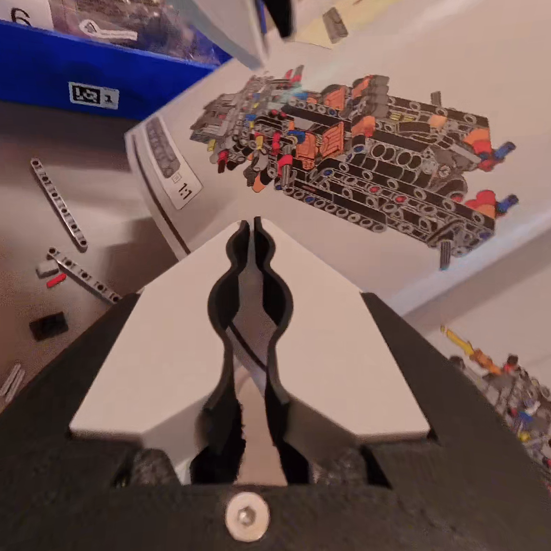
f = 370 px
<question>Pixel (509, 160) and pixel (237, 144): distance, in inches? A rough figure will do.</question>
<answer>4 in</answer>
<question>Estimate depth: pixel (370, 156). Report lengths in inches. A rough figure will do.</question>
<answer>6 in</answer>
<question>Camera-to-pixel (150, 13) range, in inches? A rough figure will do.</question>
<answer>12 in</answer>
<question>how far behind pixel (533, 134), depth-wise, is pixel (103, 167), in inches? A rough figure will do.</question>
<answer>8 in</answer>
